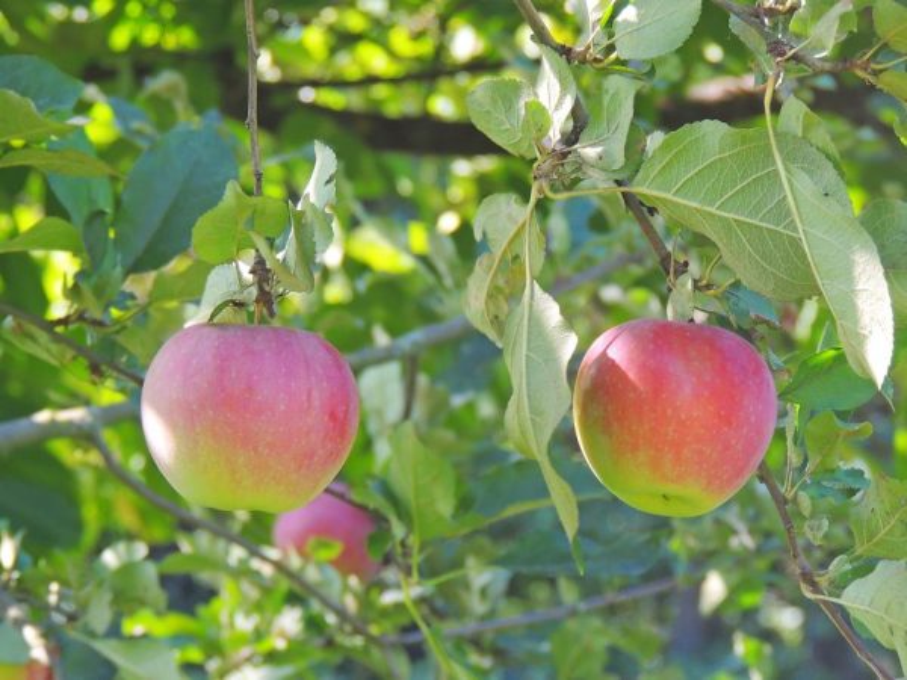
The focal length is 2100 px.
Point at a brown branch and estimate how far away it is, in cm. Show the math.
Pixel: (229, 538)
Endpoints: (89, 435), (383, 641)
Span in pixels = sqrt((383 - 89)^2 + (641 - 435)^2) = 359 px
True span: about 16.7 cm
Distance from the camera = focal length * true span / span in pixels = 2100 * 16.7 / 359 = 97.7 cm
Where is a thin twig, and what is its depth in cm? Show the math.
Pixel: (541, 612)
Endpoints: (387, 639), (674, 585)
Span in pixels = sqrt((674 - 387)^2 + (639 - 585)^2) = 292 px
True span: about 15.7 cm
Distance from the camera = focal length * true span / span in pixels = 2100 * 15.7 / 292 = 112.9 cm
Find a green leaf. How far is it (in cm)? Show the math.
Pixel: (540, 389)
Endpoints: (531, 280), (570, 540)
Span in pixels = sqrt((570 - 531)^2 + (540 - 280)^2) = 263 px
True span: about 8.3 cm
Distance from the camera = focal length * true span / span in pixels = 2100 * 8.3 / 263 = 66.3 cm
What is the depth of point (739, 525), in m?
1.160
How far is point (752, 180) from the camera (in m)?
0.650
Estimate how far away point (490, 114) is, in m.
0.679
